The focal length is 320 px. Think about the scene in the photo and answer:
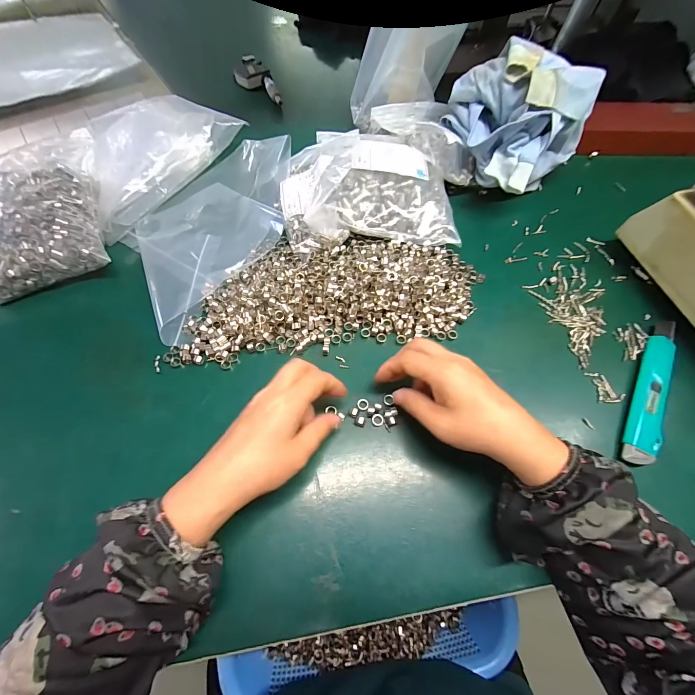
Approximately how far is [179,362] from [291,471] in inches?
6.93

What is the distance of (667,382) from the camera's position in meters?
0.317

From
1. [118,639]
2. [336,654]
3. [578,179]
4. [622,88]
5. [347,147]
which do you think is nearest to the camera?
[118,639]

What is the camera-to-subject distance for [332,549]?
0.256 m

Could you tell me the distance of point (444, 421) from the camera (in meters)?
0.240

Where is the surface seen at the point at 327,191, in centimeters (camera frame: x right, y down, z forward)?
(-2.3, -17.9, 37.0)

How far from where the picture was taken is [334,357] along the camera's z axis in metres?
0.335

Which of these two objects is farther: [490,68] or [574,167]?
[574,167]

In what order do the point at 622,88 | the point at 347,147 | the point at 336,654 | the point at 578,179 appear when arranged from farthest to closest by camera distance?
the point at 622,88
the point at 578,179
the point at 347,147
the point at 336,654

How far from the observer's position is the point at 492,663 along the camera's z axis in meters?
0.308

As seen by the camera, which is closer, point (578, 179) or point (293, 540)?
point (293, 540)

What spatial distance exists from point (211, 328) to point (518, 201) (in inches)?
17.59

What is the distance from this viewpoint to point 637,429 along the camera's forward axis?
0.976 ft

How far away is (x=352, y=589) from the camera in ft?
0.798

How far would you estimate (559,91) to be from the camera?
0.369 metres

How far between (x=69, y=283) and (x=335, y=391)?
36.1 cm

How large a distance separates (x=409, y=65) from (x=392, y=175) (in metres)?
0.143

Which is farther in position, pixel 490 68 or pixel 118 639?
pixel 490 68

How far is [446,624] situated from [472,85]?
0.647 meters

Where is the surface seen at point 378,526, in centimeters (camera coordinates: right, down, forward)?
(2.6, 14.6, 26.3)

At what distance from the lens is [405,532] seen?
261 mm

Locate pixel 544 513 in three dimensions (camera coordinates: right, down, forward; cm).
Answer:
(12.7, 10.7, 20.8)

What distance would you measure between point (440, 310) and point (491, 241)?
0.498ft
